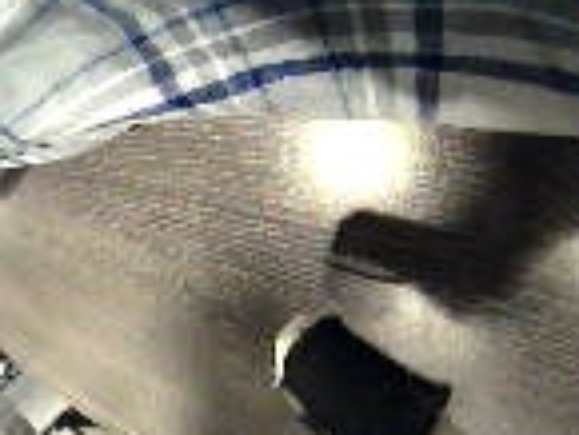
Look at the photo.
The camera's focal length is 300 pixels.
- Let me know the depth of point (237, 253). (Unit: meters) Tell me briefly.
- The z-distance from the camera to point (237, 253) is 0.088 m.
- Camera distance of point (61, 365)? (Unit: meters) Tell me briefly.
- Point (61, 365) sits 0.182 m from the camera.
- depth from camera for point (169, 337)
(Unit: meters) Tell me briefly.
- The depth of point (169, 337) is 0.115 m.
- What is the distance between the camera and point (237, 241)? (Unit: meters) Tell me briefly.
- In camera coordinates, point (237, 241) has a depth of 0.086 m.
- What is the distance between the camera and point (117, 161)? (Unit: meters) Tell me briefly.
- By my estimate, point (117, 161) is 0.088 m from the camera.
